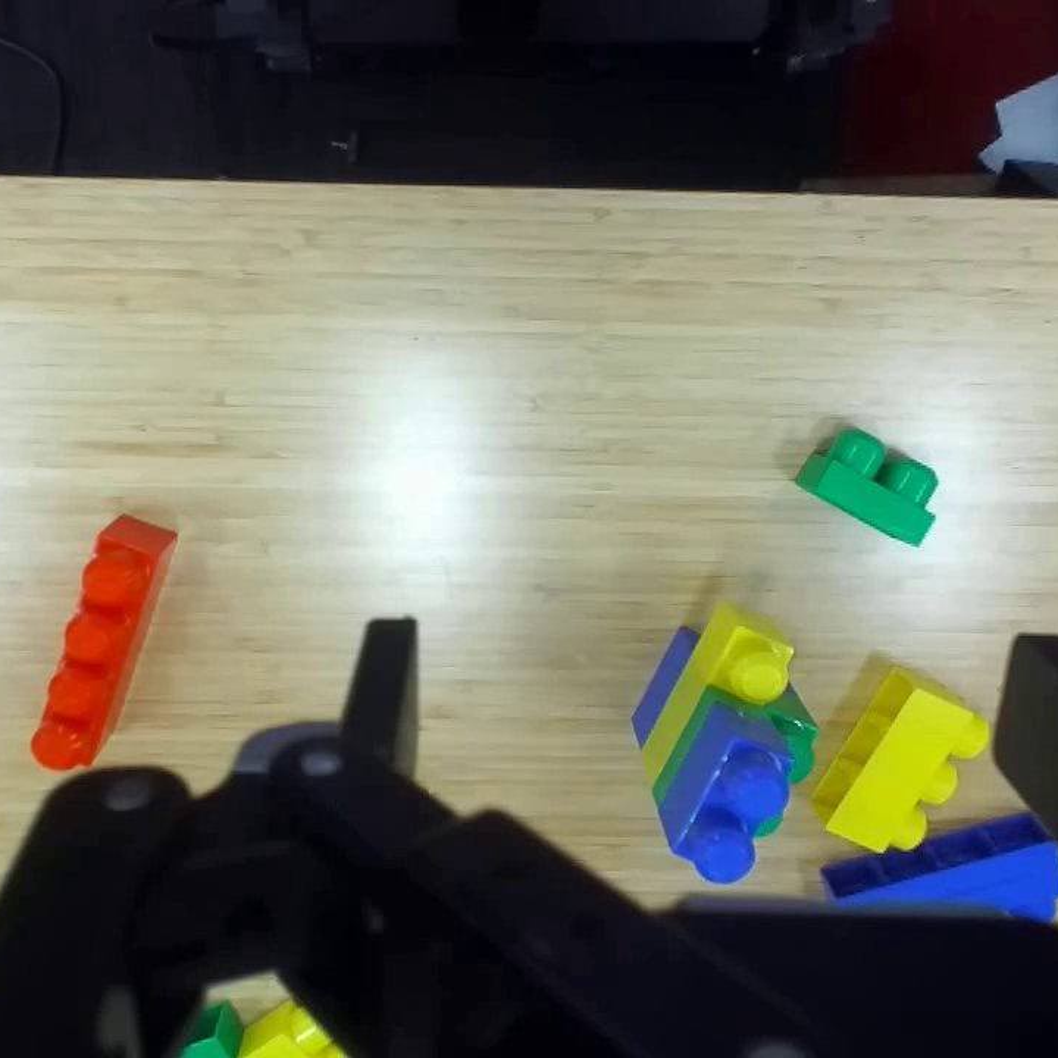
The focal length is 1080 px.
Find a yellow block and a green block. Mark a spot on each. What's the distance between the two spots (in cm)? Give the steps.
Yellow block: at (898, 766), depth ~ 58.2 cm
Green block: at (864, 492), depth ~ 53.5 cm
Difference in the image plane ~ 15.0 cm
Depth difference = 58.2 - 53.5 = 4.7 cm
Straight-line distance = sqrt(difference in the image plane**2 + depth difference**2) = sqrt(15.0**2 + 4.7**2) = 15.7 cm
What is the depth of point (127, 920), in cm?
9.0
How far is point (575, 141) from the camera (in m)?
1.54
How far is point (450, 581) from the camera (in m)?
0.58
